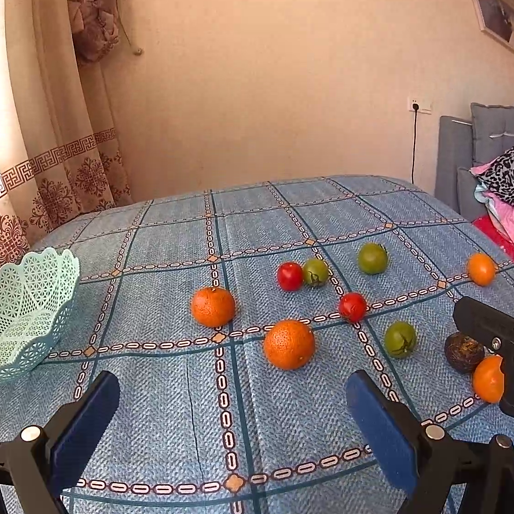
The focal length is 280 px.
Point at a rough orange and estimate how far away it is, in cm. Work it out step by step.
Pixel: (291, 341)
Edges: (271, 363), (307, 326)
Size in the image = sqrt((307 - 271)^2 + (363 - 326)^2) = 52 px
Actual size: about 3.8 cm
Distance = focal length * actual size / size in the image = 280 * 3.8 / 52 = 20.5 cm
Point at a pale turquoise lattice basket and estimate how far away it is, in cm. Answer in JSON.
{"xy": [2, 330], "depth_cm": 28.2}
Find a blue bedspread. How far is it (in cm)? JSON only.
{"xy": [232, 471], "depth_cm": 15.7}
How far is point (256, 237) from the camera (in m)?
0.374
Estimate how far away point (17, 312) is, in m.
0.300
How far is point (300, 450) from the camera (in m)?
0.164
